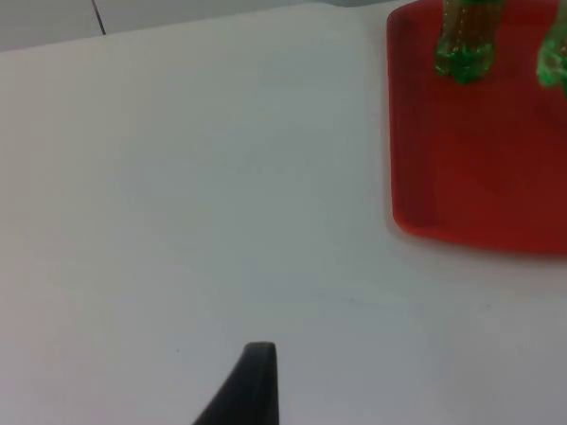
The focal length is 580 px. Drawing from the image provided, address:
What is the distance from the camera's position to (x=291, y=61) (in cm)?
66.6

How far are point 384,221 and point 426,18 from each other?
1.015 feet

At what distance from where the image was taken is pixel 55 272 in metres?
0.492

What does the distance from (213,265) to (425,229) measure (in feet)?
0.587

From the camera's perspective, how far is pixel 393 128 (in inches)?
22.23

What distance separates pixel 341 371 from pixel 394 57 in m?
0.370

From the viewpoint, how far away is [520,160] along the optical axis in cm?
54.2

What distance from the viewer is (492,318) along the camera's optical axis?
1.442 ft

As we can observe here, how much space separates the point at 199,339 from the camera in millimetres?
443

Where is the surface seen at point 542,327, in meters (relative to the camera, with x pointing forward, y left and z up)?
(0.432, -0.193, -0.086)

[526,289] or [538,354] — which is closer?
[538,354]

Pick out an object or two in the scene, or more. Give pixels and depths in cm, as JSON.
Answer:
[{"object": "tray", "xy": [478, 193], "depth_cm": 51.8}]

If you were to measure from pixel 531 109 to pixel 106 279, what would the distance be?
43.9cm

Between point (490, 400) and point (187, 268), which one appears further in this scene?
point (187, 268)

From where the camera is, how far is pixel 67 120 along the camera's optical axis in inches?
24.42

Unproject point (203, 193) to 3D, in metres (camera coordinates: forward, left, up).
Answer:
(0.541, 0.074, 0.018)

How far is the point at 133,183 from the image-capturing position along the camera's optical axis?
55.5cm
